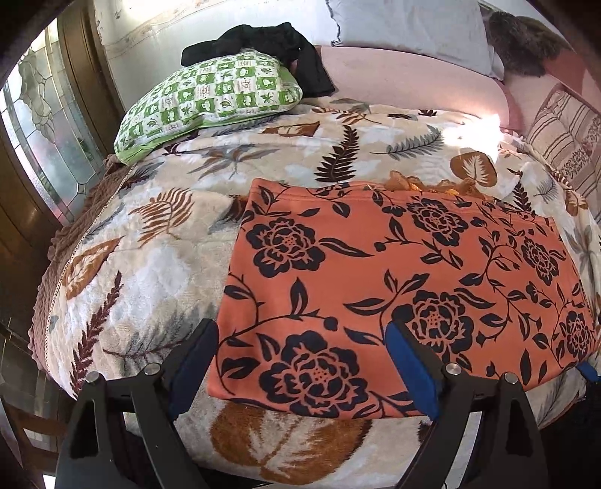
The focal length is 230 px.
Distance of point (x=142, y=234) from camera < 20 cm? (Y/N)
N
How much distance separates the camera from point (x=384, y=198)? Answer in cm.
about 25.7 cm
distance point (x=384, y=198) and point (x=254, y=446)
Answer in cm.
about 29.3 cm
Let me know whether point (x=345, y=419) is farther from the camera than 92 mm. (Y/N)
Y
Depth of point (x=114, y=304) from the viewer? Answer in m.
about 0.226 m
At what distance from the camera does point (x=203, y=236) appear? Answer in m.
about 0.276 m
